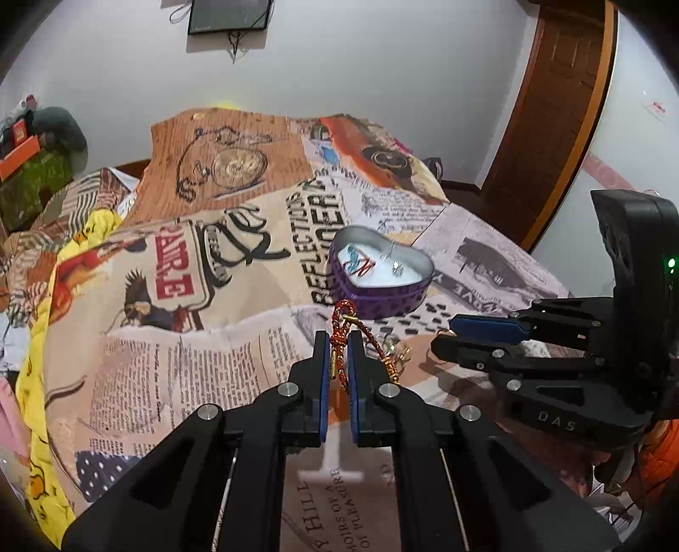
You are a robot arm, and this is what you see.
Prompt: What's the length of the vector from point <365, 436> to point <165, 409> in centimetres? No need to be exact.
Response: 15 cm.

Prompt: Which is nearer to the camera, would you say: point <147, 296> or point <246, 127>?
Response: Point <147, 296>.

Prompt: Report the point-to-point distance between point <141, 207> and point <147, 296>. Use centimetres. No need to be exact.
Response: 37 cm.

